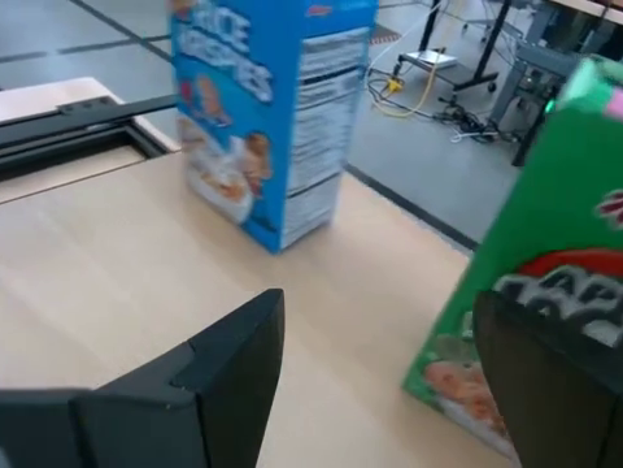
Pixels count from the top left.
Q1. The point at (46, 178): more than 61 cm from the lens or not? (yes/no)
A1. No

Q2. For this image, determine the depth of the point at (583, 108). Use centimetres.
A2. About 8.1 cm

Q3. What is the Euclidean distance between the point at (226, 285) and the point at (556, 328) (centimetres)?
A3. About 13.7 cm

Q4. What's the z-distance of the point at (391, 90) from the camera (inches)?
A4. About 107.6 in

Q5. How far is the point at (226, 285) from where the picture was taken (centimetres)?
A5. About 18.5 cm

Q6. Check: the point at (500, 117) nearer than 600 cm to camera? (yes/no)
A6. Yes

